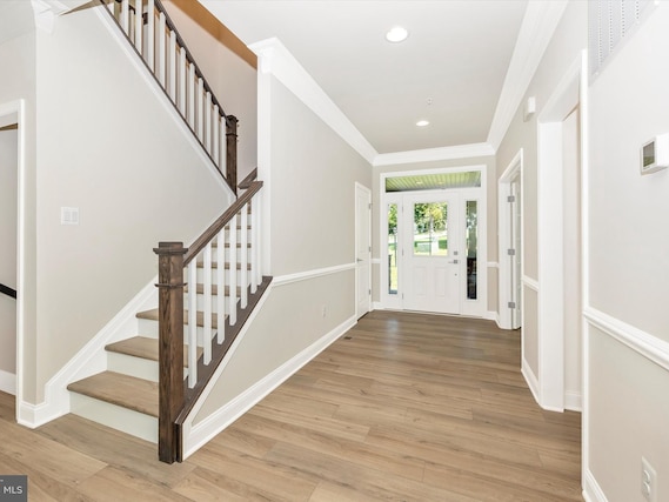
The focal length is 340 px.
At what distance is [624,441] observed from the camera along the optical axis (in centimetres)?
131

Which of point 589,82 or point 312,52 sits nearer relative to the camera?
point 589,82

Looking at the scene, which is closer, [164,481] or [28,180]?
[164,481]

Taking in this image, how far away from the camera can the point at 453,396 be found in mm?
2628

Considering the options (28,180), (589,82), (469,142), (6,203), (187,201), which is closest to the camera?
(589,82)

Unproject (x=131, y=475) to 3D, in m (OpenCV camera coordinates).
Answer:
(-1.02, 1.12, 1.66)

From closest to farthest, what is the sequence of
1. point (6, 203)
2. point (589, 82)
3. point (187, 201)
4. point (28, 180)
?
point (589, 82), point (28, 180), point (6, 203), point (187, 201)

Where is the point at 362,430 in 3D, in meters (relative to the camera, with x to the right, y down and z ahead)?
(0.17, 1.12, 2.13)

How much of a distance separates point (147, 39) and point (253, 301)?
2.77 metres

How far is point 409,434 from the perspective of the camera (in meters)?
2.10

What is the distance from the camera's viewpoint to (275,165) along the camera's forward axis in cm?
278

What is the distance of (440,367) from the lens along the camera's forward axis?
10.6ft

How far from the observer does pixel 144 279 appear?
276 centimetres

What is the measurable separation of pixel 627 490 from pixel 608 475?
146mm

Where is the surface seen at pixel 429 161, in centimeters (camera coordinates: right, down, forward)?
(150, -142, 547)

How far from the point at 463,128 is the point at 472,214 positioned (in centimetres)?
151

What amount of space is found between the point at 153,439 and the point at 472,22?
3.30 meters

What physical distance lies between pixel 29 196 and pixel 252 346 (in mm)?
1682

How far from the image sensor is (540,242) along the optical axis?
243cm

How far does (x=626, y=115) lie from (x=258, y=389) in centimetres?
253

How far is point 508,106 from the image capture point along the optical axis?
11.6ft

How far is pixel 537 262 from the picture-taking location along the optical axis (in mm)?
2516

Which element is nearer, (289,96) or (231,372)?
(231,372)
